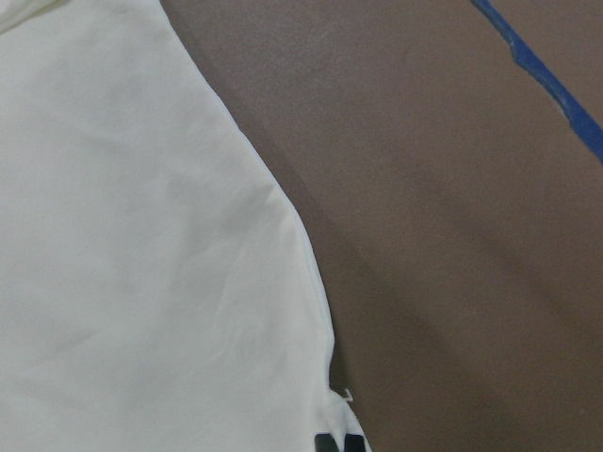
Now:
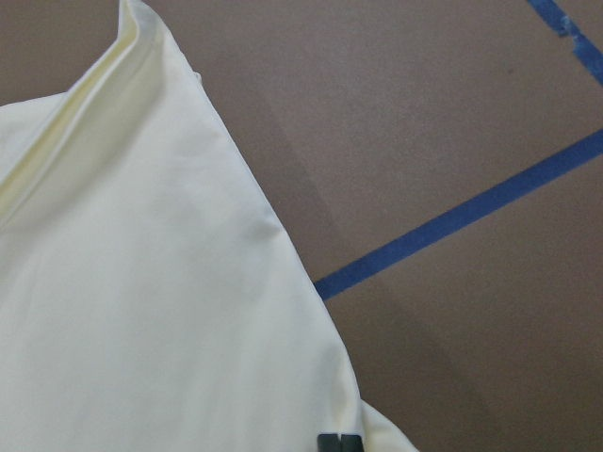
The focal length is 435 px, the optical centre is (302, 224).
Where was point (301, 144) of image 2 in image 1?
out of view
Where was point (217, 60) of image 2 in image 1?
out of view
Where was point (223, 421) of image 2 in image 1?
out of view
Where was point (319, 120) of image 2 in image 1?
out of view
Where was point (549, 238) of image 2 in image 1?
out of view
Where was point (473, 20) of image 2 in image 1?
out of view
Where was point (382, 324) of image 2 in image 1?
out of view
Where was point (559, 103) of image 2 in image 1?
out of view
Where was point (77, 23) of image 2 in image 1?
out of view
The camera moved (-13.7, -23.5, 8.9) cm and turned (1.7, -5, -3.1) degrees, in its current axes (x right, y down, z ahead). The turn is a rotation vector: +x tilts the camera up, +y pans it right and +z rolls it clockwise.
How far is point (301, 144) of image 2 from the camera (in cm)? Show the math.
Same point in image 1: out of view, so can't triangulate
Estimated depth ≈ 23.1 cm
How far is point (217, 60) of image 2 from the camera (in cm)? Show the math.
Same point in image 1: out of view, so can't triangulate
Estimated depth ≈ 25.8 cm
